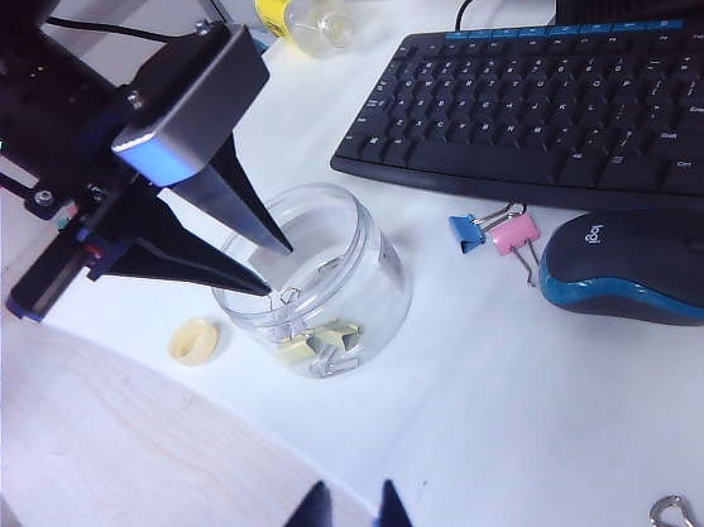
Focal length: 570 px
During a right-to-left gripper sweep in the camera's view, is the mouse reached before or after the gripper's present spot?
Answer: before
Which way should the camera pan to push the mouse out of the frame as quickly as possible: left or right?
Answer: left
